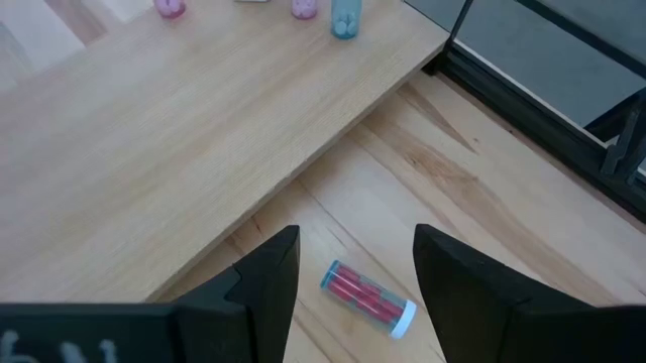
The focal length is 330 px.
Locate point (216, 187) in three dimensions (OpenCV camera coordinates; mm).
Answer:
(-74, 3, 218)

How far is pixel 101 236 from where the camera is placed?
0.671 feet

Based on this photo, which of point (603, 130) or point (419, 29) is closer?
point (419, 29)

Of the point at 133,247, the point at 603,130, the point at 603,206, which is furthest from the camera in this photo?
the point at 603,130

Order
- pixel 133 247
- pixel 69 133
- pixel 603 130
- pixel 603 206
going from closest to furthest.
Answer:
pixel 133 247, pixel 69 133, pixel 603 206, pixel 603 130

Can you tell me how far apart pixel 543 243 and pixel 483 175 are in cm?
6.8

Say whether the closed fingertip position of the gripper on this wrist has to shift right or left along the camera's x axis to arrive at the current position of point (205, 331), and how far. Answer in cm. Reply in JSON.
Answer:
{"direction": "left", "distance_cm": 2.7}

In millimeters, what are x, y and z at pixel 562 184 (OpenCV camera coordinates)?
(196, 1, 272)

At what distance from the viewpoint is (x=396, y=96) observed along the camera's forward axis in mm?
302

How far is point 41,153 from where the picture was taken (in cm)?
22.5

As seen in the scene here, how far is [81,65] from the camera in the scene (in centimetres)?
25.4

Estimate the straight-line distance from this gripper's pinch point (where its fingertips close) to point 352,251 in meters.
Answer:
0.144

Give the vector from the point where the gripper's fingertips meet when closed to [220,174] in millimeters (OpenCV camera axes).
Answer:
(-83, -24, 112)

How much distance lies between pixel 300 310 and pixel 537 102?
26.1 cm

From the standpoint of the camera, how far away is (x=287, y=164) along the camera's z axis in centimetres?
22.5

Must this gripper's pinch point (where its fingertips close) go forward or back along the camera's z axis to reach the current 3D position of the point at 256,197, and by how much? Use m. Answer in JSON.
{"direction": "forward", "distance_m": 0.107}

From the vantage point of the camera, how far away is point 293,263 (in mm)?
92

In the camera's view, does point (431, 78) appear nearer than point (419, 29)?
No

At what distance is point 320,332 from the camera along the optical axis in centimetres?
22.8

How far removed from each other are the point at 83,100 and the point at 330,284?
0.745 ft

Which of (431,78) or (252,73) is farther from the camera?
(431,78)

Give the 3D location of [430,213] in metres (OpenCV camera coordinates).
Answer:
(0.081, 0.024, 0.261)

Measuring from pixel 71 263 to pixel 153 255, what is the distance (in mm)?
50

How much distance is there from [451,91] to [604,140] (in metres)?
0.154

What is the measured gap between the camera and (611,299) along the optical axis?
9.40 inches

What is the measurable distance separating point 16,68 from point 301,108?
28.6 cm

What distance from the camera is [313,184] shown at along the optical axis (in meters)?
0.268
